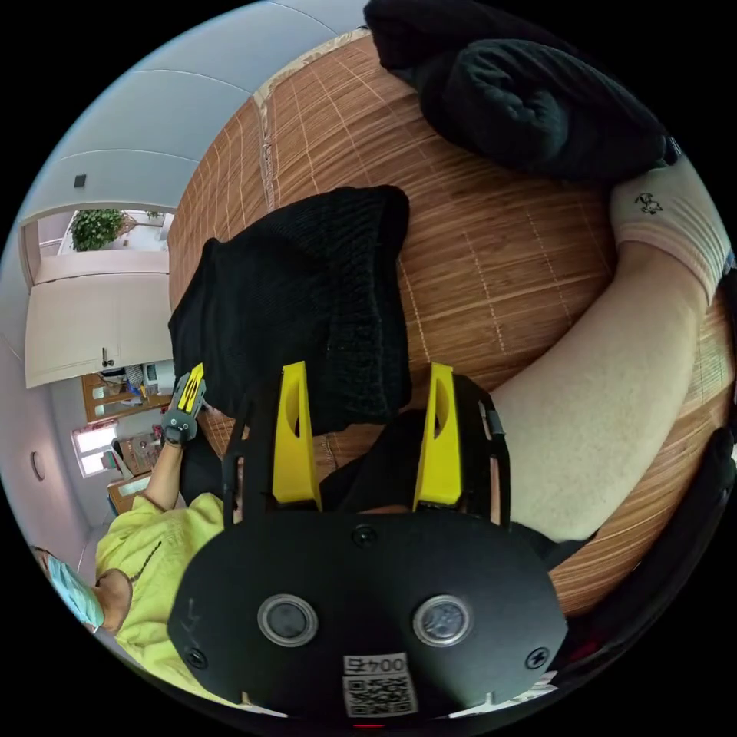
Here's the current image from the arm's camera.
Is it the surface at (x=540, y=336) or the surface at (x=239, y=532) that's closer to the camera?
The surface at (x=239, y=532).
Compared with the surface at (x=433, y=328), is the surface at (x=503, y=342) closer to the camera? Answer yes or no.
Yes.
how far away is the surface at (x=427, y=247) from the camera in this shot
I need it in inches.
8.3 inches.
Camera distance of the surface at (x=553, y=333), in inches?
6.6 inches.
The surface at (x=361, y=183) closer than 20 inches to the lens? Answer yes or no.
Yes.
